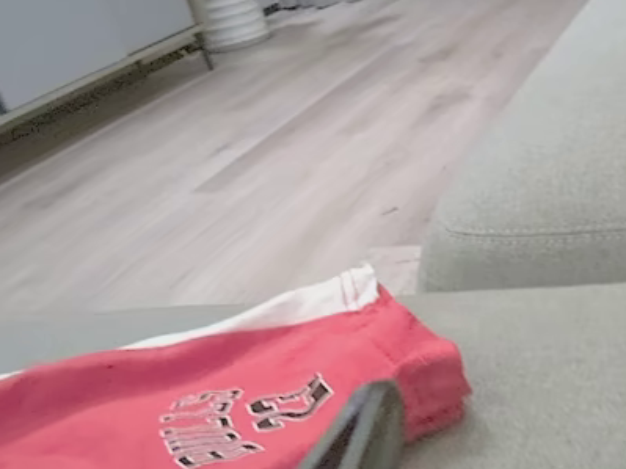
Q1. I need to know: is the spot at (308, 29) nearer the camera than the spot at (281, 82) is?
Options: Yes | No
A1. No

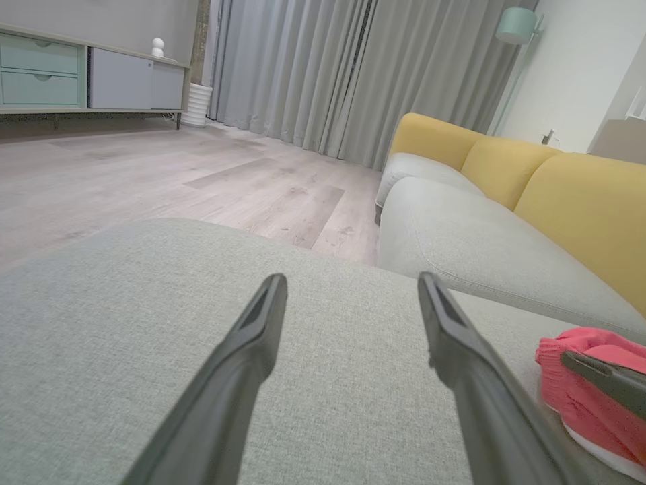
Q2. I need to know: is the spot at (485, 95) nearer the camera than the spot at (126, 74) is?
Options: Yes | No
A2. No

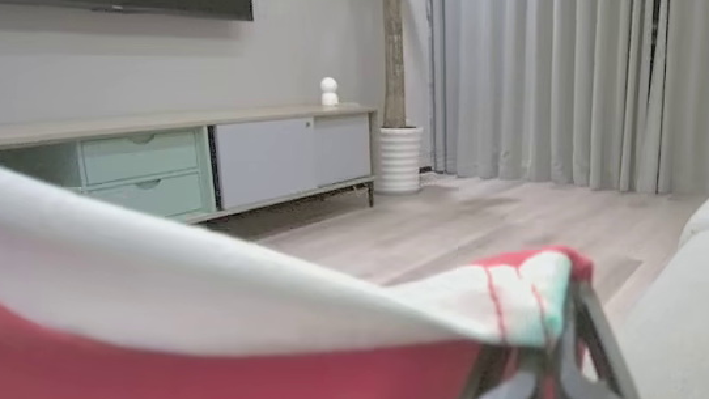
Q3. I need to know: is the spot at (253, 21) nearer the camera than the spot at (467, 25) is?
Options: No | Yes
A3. Yes

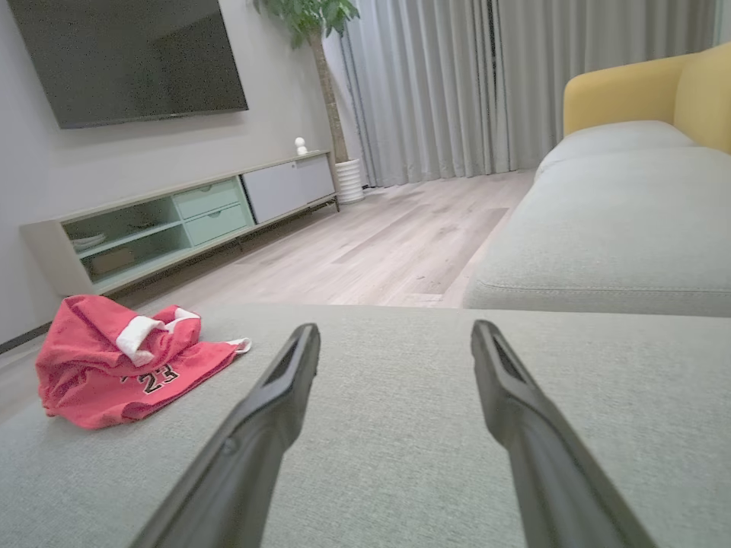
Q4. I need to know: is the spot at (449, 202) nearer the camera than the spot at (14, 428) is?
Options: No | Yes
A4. No

